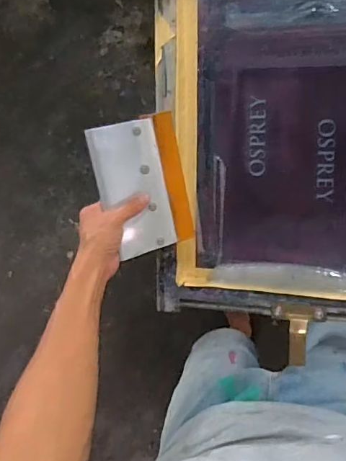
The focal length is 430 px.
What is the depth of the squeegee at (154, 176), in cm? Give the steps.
Edges: (127, 121), (156, 249)
True span ~ 19.3 cm
Apparent span = sqrt((156 - 127)**2 + (249 - 121)**2) = 131 px
Distance = focal length * true span / apparent span = 430 * 19.3 / 131 = 63.4 cm
